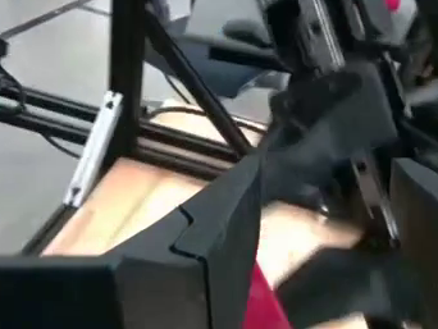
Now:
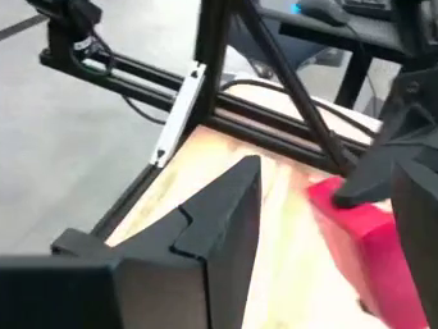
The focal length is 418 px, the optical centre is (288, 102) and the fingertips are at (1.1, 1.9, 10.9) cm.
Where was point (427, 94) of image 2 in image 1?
[300, 107]
